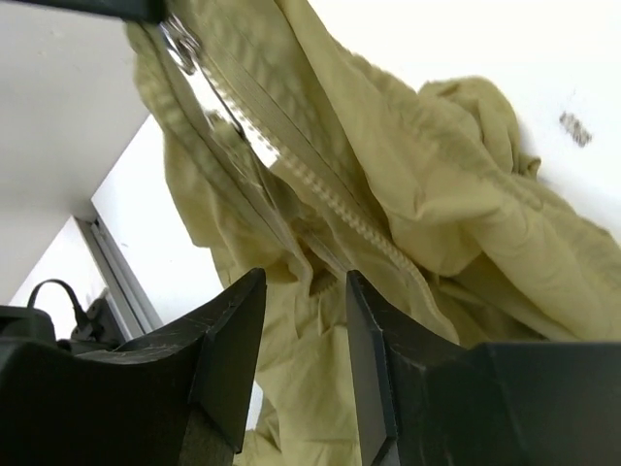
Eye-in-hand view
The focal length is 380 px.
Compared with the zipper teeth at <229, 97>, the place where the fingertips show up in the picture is lower.
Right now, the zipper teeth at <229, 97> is 8 cm from the gripper tips.
